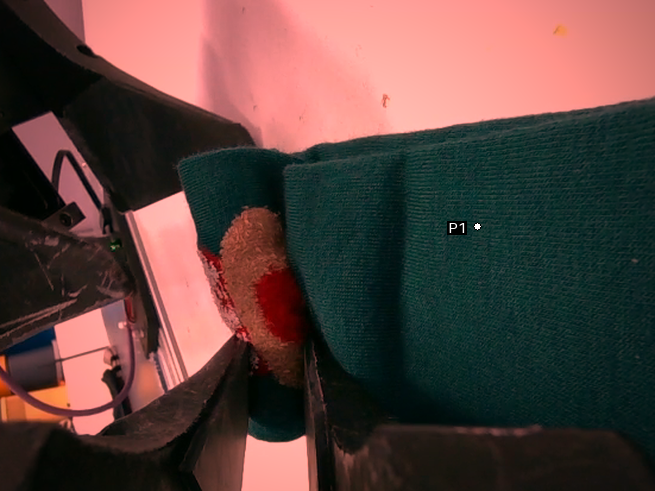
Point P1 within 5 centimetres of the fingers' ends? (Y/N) N
